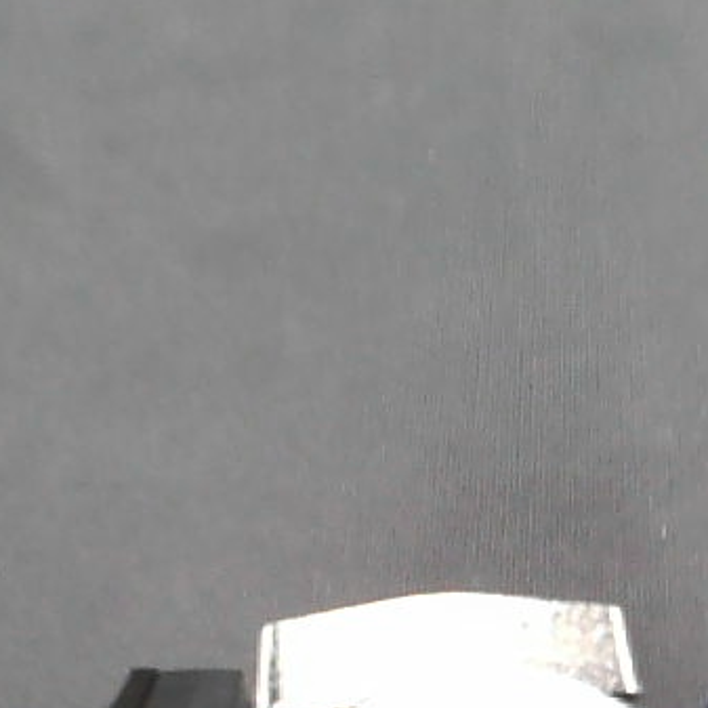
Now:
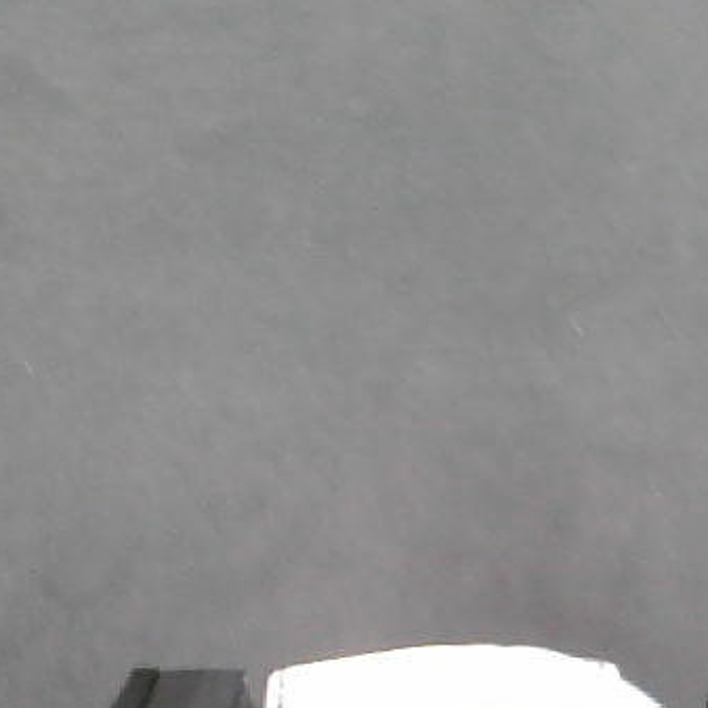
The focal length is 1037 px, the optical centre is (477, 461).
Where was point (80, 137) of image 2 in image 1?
[58, 224]
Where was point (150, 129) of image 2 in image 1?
[138, 215]
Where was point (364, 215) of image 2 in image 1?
[380, 333]
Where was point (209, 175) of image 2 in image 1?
[202, 277]
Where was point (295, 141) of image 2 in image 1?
[303, 234]
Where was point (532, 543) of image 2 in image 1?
out of view
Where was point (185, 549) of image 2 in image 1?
out of view
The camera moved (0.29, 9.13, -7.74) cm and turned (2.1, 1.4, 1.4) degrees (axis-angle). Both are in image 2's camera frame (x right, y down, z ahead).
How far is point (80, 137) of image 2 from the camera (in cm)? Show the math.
In image 1: (58, 224)
Lens distortion: small
Corrected for the turn = (58, 224) rotated by (-2.1, -1.4, -1.4) degrees = (26, 272)
Disparity in y = 272 - 137 = 135 px
Pixels from centre = 272 - 461 = -189 px
Depth = (focal length · move down - pixels from centre · move ahead) / disparity = (1037 · 9.13 - (-189) · (-7.74)) / 135 = (9467.81 - 1462.86) / 135 = 8004.95 / 135 = 59.3 cm
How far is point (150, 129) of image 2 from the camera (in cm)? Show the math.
In image 1: (138, 215)
Lens distortion: small
Corrected for the turn = (138, 215) rotated by (-2.1, -1.4, -1.4) degrees = (107, 262)
Disparity in y = 262 - 129 = 133 px
Pixels from centre = 262 - 461 = -199 px
Depth = (focal length · move down - pixels from centre · move ahead) / disparity = (1037 · 9.13 - (-199) · (-7.74)) / 133 = (9467.81 - 1540.26) / 133 = 7927.55 / 133 = 59.6 cm
